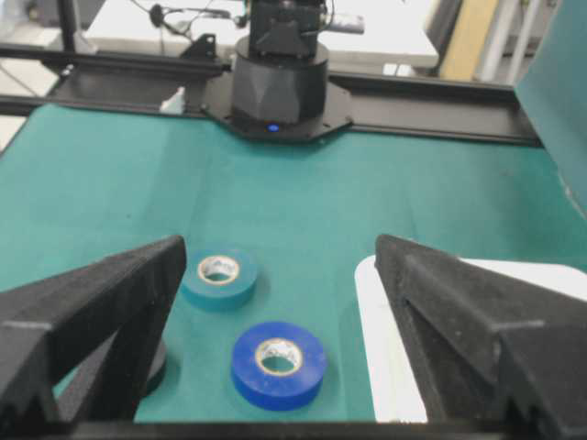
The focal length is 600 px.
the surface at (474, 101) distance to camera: 0.88 m
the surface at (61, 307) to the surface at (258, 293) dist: 0.43 m
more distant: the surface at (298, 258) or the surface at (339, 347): The surface at (298, 258)
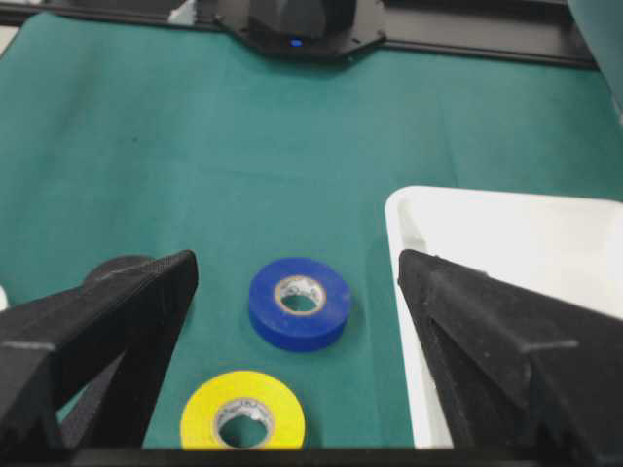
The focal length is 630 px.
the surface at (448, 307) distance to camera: 0.12 m
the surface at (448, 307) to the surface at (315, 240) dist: 0.39 m
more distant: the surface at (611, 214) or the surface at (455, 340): The surface at (611, 214)
